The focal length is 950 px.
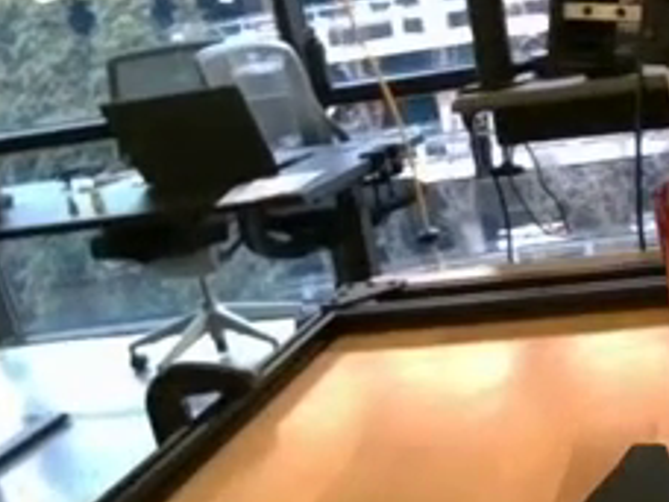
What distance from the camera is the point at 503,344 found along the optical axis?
72.4 cm

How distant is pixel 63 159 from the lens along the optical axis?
3895mm

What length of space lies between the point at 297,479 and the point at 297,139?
2.354 metres

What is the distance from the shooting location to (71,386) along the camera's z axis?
3619 mm

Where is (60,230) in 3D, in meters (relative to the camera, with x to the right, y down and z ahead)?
(-0.576, -0.038, 2.300)

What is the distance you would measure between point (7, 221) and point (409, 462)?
2.018 m

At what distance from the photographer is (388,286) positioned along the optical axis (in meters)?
0.891

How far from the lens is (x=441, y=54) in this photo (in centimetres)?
336.3

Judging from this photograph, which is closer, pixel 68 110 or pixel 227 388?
pixel 227 388

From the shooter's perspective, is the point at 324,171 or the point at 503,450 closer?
the point at 503,450

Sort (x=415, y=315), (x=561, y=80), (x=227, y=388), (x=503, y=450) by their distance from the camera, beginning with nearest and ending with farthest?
(x=503, y=450)
(x=227, y=388)
(x=415, y=315)
(x=561, y=80)

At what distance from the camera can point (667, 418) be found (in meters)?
0.534

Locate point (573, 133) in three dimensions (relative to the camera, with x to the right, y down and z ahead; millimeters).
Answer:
(280, -140, 1106)

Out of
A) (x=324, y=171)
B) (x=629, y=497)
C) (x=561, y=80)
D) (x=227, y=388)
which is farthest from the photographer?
(x=324, y=171)

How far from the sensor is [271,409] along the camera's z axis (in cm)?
69.7

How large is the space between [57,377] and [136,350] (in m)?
0.322

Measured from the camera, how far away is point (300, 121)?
3141mm

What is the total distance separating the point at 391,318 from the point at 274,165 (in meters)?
1.573

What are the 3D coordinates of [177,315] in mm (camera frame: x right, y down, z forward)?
(-553, 246, 3760)

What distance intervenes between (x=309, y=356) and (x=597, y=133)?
0.501 m

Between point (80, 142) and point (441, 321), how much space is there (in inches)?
126.67

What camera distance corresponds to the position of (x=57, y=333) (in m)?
3.932

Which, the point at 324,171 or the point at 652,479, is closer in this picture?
the point at 652,479
